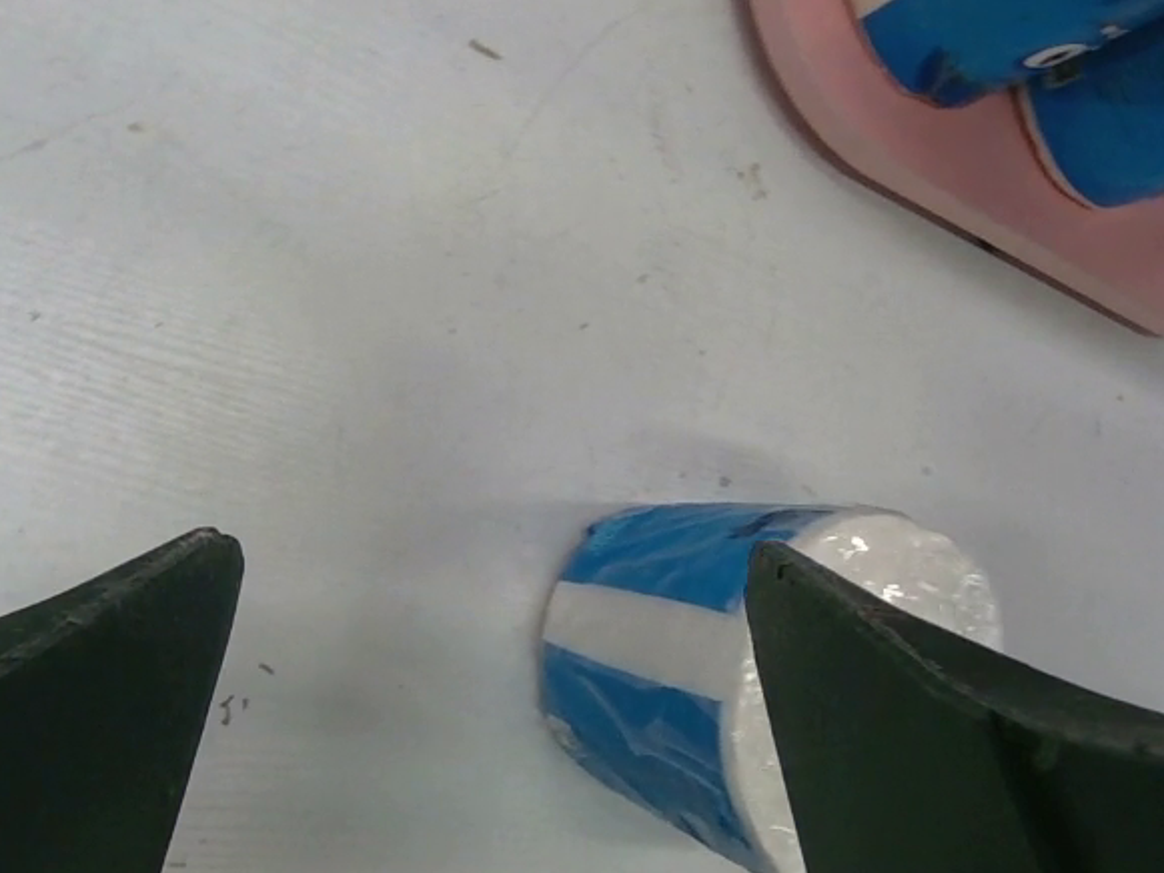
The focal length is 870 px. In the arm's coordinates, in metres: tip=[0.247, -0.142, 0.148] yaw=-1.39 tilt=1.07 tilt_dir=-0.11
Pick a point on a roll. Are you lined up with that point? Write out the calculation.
Roll: pixel (650, 673)
Spot straight below the gripper: (296, 552)
Error right in the image ≈ 0.083 m
Error up in the image ≈ -0.032 m
Image right, in the arm's axes = (cos(yaw), sin(yaw)) = (cos(-1.39), sin(-1.39)) = (0.180, -0.984)
Image up, in the arm's axes = (-sin(yaw), cos(yaw)) = (0.984, 0.180)
Move = error right * image right + error up * image up = 0.083 * (0.180, -0.984) + (-0.032) * (0.984, 0.180) = (-0.017, -0.087) m
Target = tip + move = (0.247, -0.142) + (-0.017, -0.087) = (0.230, -0.229) m
Length of the move = sqrt((-0.017)^2 + (-0.087)^2) = 0.089 m
Lined up (within 0.02 m)? 0.089 >= 0.02, so no
